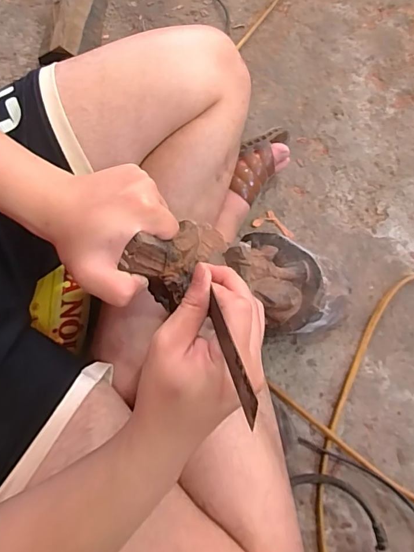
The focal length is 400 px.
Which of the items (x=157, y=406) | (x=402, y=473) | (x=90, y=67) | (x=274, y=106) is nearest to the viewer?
(x=157, y=406)

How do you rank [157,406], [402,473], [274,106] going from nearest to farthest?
[157,406]
[402,473]
[274,106]

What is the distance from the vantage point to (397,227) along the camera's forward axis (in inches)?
24.57

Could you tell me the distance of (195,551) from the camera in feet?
1.298

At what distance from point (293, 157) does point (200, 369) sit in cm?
47.2

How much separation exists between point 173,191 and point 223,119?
0.107m

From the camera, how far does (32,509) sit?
345 millimetres

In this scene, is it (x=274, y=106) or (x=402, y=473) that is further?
(x=274, y=106)

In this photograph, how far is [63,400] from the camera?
1.475 ft

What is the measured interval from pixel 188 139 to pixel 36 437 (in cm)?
31.8

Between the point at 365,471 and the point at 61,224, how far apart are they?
1.595 feet

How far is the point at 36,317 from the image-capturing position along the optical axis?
57.4cm

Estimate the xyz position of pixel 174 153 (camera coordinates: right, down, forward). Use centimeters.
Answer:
(-3.8, -15.0, 45.3)

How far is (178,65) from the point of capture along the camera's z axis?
1.351 ft

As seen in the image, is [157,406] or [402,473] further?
[402,473]

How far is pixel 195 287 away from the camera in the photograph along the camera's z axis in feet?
0.999

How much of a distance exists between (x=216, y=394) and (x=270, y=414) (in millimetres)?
235

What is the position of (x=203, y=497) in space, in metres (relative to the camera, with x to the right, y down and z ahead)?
(-0.001, 0.171, 0.427)

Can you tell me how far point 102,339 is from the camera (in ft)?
1.744

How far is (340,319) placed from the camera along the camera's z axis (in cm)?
53.2

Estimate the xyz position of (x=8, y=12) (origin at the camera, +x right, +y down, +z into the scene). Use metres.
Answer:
(-0.403, -0.528, 0.693)

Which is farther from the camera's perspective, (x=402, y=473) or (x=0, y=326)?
(x=402, y=473)

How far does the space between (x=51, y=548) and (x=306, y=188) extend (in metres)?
0.517
